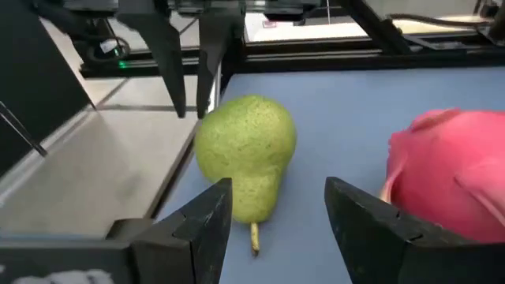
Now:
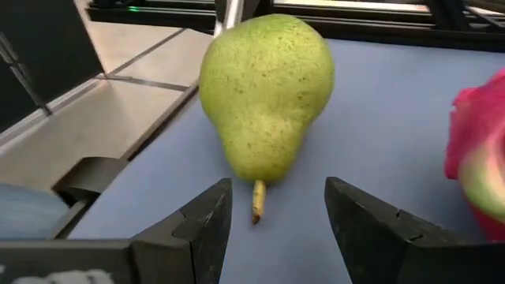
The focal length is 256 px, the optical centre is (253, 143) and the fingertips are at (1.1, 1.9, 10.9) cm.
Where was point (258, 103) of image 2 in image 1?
[240, 170]
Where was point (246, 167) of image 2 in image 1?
[241, 216]
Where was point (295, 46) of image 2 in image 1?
[258, 124]
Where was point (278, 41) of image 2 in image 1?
[245, 123]
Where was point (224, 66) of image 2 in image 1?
[211, 147]
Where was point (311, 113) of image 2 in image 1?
[282, 165]
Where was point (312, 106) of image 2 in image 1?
[280, 161]
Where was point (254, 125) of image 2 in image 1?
[241, 186]
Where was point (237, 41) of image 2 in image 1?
[216, 128]
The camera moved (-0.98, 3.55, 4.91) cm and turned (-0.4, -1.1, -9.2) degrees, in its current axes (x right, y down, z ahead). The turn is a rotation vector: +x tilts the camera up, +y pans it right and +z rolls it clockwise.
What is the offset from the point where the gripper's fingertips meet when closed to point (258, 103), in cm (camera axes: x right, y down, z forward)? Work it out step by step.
In image 1: (240, 170)
Lens distortion: small
With the camera's turn undone = (240, 170) rotated by (0.4, 1.1, 9.2) degrees = (241, 166)
Parallax in y = 166 - 103 = 63 px
Pixels from centre = 166 - 143 = 23 px
Depth = (focal length · move down - pixels from centre · move ahead) / parallax = (256 · 3.55 - 23 · 4.91) / 63 = (908.8 - 112.93) / 63 = 795.87 / 63 = 12.6 cm
Right of the camera = (x - centre x) · depth / focal length = (258 - 253) · 12.6 / 256 = 0.2 cm
Down from the camera = (y - centre y) · depth / focal length = (103 - 143) · 12.6 / 256 = -2.0 cm
From the fingertips = (right, down, depth) - fingertips = (0.2, -2.0, 12.6) - (1.1, 1.9, 10.9) = (-0.9, -3.9, 1.7) cm
Would the fingertips close on that exact spot? no
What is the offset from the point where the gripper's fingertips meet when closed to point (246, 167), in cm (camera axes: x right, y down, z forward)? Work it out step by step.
In image 1: (241, 216)
Lens distortion: small
With the camera's turn undone = (241, 216) rotated by (0.4, 1.1, 9.2) degrees = (235, 212)
Parallax in y = 212 - 167 = 45 px
Pixels from centre = 212 - 143 = 69 px
Depth = (focal length · move down - pixels from centre · move ahead) / parallax = (256 · 3.55 - 69 · 4.91) / 45 = (908.8 - 338.79) / 45 = 570.01 / 45 = 12.7 cm
Right of the camera = (x - centre x) · depth / focal length = (246 - 253) · 12.7 / 256 = -0.3 cm
Down from the camera = (y - centre y) · depth / focal length = (167 - 143) · 12.7 / 256 = 1.2 cm
From the fingertips = (right, down, depth) - fingertips = (-0.3, 1.2, 12.7) - (1.1, 1.9, 10.9) = (-1.4, -0.7, 1.8) cm
Would the fingertips close on that exact spot? no
